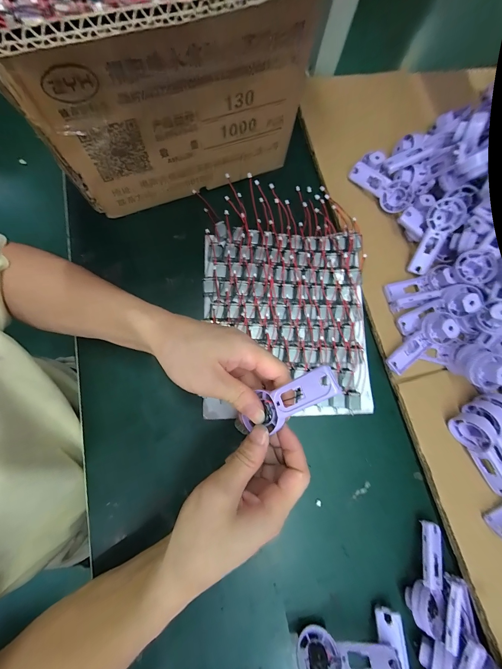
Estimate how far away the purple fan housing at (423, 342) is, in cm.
30.9
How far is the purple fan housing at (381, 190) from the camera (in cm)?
36.5
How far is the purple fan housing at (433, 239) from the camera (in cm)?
33.6
